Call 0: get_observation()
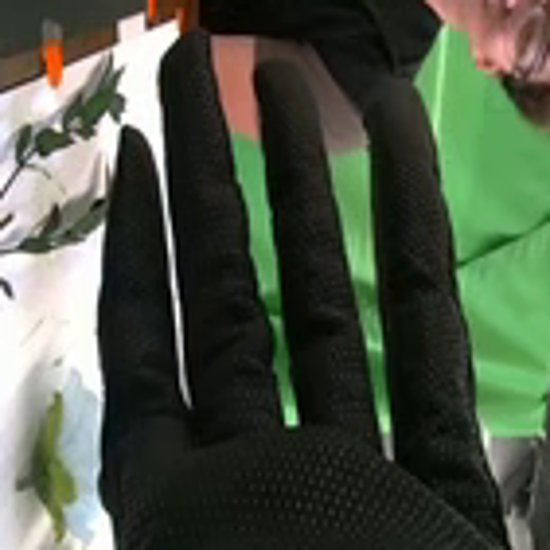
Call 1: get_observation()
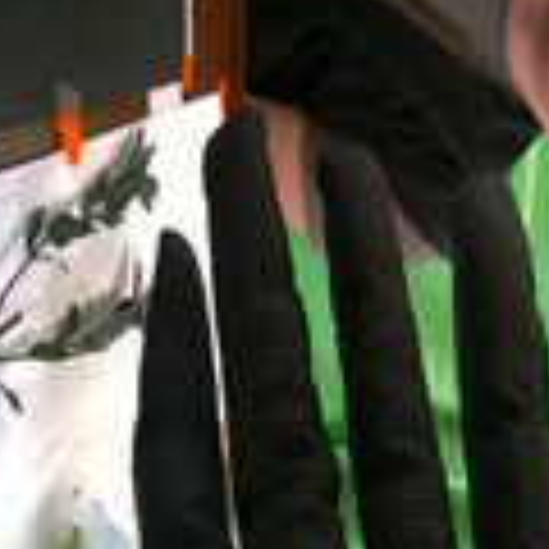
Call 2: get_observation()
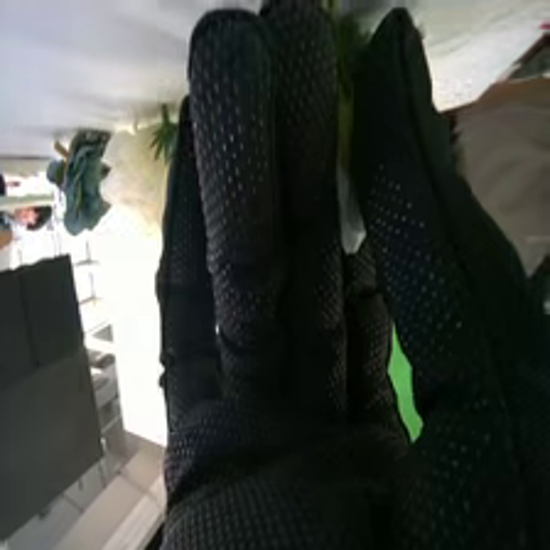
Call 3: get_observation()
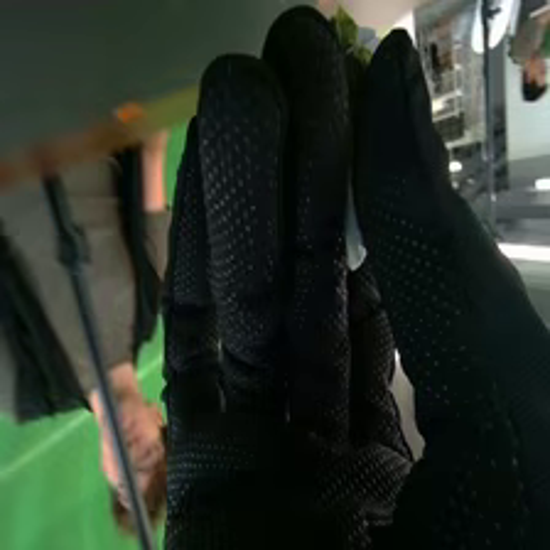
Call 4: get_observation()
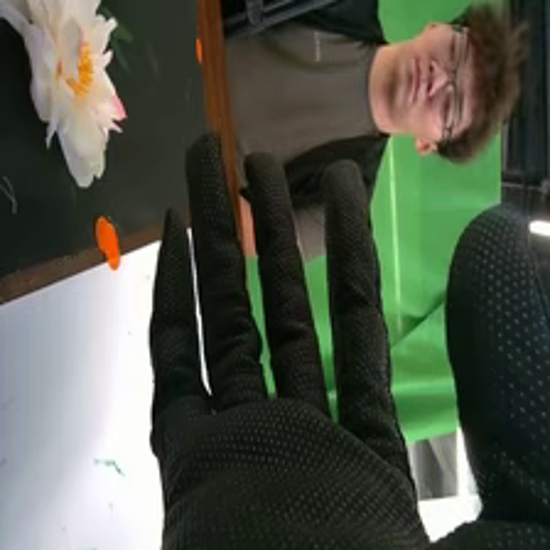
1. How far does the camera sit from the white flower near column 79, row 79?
about 15.5 cm
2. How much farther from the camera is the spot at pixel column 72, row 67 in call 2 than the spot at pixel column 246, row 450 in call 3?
2.9 cm
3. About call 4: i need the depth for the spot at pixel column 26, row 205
about 13.3 cm
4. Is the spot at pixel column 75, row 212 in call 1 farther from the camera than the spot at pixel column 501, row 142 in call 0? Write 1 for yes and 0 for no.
0
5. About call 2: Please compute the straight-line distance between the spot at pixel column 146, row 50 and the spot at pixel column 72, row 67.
about 3.2 cm
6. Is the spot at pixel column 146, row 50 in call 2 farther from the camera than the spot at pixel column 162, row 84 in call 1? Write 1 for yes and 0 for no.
0
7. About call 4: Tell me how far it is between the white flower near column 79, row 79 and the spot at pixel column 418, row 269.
about 146.2 cm
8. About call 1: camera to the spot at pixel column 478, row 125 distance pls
about 51.1 cm
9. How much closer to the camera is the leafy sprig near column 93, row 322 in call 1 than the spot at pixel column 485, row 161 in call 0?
109.2 cm
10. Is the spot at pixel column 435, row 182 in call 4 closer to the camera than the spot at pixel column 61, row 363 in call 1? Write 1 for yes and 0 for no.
0
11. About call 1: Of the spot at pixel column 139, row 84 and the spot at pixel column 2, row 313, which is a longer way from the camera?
the spot at pixel column 139, row 84
